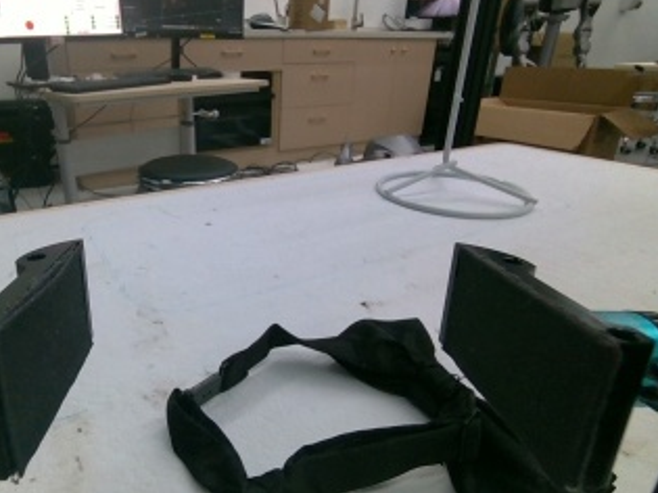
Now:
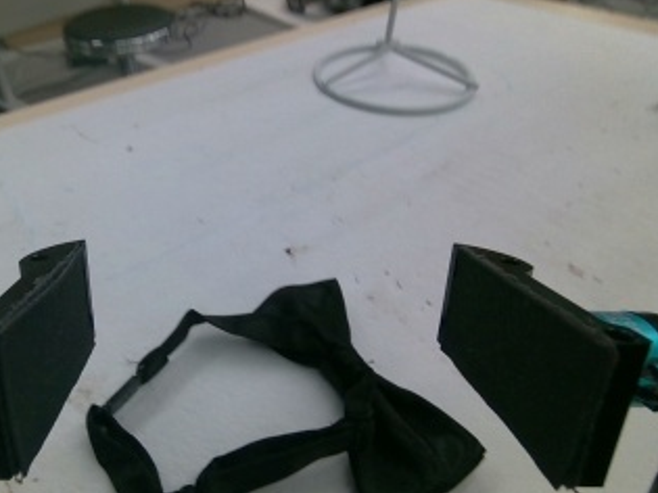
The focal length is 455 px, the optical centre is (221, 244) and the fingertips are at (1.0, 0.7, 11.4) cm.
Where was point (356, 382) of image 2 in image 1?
[452, 397]
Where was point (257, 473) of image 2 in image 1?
[352, 466]
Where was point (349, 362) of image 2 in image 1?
[441, 380]
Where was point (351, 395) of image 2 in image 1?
[448, 407]
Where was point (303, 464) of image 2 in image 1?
[399, 472]
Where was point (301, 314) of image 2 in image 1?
[386, 337]
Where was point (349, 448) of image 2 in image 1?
[452, 455]
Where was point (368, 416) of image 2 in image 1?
[474, 415]
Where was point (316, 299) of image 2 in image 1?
[399, 330]
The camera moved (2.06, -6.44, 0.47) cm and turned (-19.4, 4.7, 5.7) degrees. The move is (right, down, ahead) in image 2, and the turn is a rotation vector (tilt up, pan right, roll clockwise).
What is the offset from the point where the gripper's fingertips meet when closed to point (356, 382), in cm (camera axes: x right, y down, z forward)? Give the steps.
In image 1: (452, 397)
Lens distortion: small
Without the rotation = (452, 397) rotated by (19.4, -4.7, -5.7) degrees = (403, 215)
Shift in y = 215 - 382 = -167 px
Pixels from centre = 215 - 244 = -29 px
Depth = (focal length * move down - pixels from centre * move ahead) / shift = (455 * (-6.44) - (-29) * 0.47) / (-167) = (-2930.2 - (-13.63)) / (-167) = -2916.57 / (-167) = 17.5 cm
Right of the camera = (x - centre x) * depth / focal length = (356 - 221) * 17.5 / 455 = 5.2 cm
Down from the camera = (y - centre y) * depth / focal length = (382 - 244) * 17.5 / 455 = 5.3 cm
Offset = (right, down, depth) - fingertips = (5.2, 5.3, 17.5) - (1.0, 0.7, 11.4) = (4.2, 4.6, 6.1) cm
Is that point where the fingertips would close? no
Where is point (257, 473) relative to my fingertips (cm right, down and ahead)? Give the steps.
In image 1: (352, 466)
Lens distortion: small
Without the rotation = (352, 466) rotated by (19.4, -4.7, -5.7) degrees = (314, 284)
Shift in y = 284 - 473 = -189 px
Pixels from centre = 284 - 244 = 40 px
Depth = (focal length * move down - pixels from centre * move ahead) / shift = (455 * (-6.44) - 40 * 0.47) / (-189) = (-2930.2 - 18.8) / (-189) = -2949 / (-189) = 15.6 cm
Right of the camera = (x - centre x) * depth / focal length = (257 - 221) * 15.6 / 455 = 1.2 cm
Down from the camera = (y - centre y) * depth / focal length = (473 - 244) * 15.6 / 455 = 7.9 cm
Offset = (right, down, depth) - fingertips = (1.2, 7.9, 15.6) - (1.0, 0.7, 11.4) = (0.2, 7.2, 4.2) cm
Is that point where the fingertips would close? no
